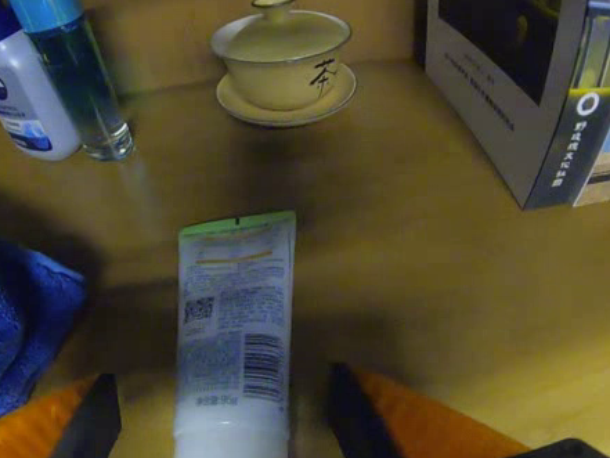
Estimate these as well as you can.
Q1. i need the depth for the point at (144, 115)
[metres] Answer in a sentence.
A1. The camera is 0.328 m from the point at (144, 115).

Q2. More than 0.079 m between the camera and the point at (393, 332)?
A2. yes

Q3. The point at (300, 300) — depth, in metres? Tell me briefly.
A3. Close to 0.206 m.

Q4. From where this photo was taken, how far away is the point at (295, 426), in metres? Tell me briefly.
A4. Around 0.163 m.

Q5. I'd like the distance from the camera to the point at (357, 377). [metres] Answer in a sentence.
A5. It's 0.148 m away.

